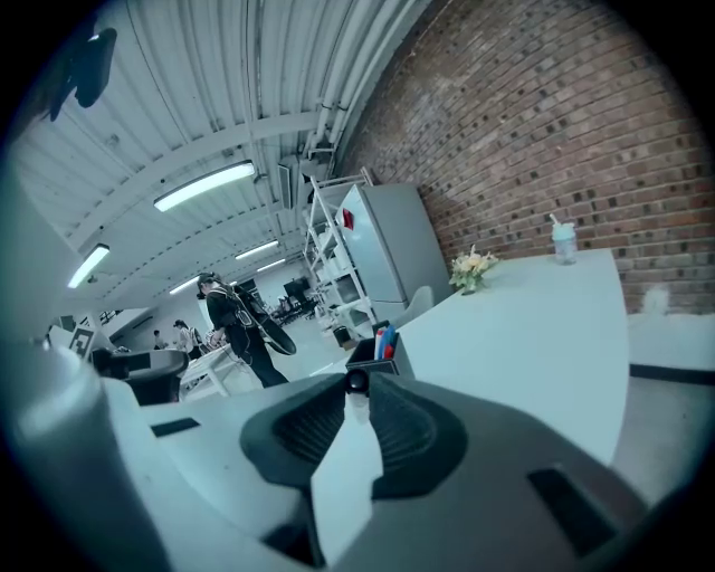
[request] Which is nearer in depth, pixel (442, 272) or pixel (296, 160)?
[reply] Pixel (442, 272)
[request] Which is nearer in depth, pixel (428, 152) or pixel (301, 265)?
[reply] Pixel (428, 152)
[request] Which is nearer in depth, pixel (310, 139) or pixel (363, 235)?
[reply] Pixel (363, 235)
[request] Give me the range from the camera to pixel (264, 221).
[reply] Around 11.4 feet
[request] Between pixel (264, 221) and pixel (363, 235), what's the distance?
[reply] Around 11.1 feet
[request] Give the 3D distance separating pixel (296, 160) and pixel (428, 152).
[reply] Around 5.9 feet
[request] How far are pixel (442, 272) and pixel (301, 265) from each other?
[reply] Around 12.1 feet
